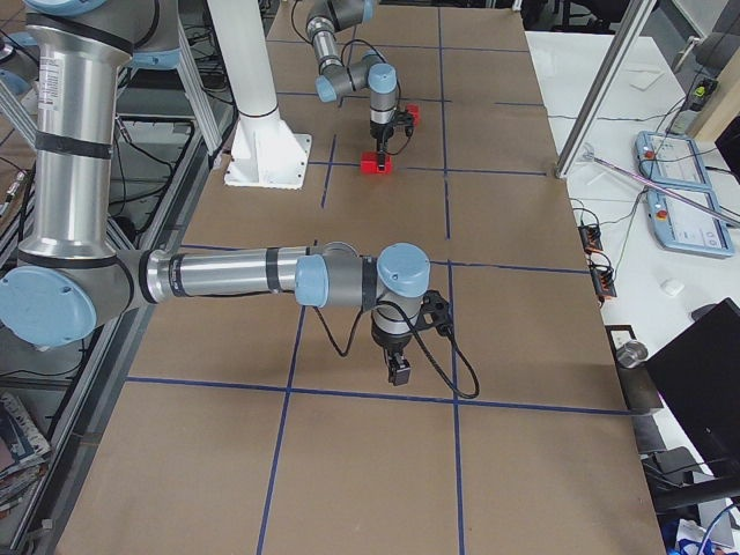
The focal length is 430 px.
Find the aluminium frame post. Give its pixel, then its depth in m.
(635, 19), 1.019 m
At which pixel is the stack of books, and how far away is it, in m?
(24, 454), 1.523 m
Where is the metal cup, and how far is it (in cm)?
(631, 353), 109.3 cm
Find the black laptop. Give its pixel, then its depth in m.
(698, 375), 0.856 m
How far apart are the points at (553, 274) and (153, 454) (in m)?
1.112
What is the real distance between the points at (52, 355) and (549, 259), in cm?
204.6
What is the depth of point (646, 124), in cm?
178.8
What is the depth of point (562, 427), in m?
0.976
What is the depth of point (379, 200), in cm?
138.8
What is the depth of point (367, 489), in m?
0.901
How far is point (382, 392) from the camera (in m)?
1.017
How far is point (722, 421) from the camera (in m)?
0.824
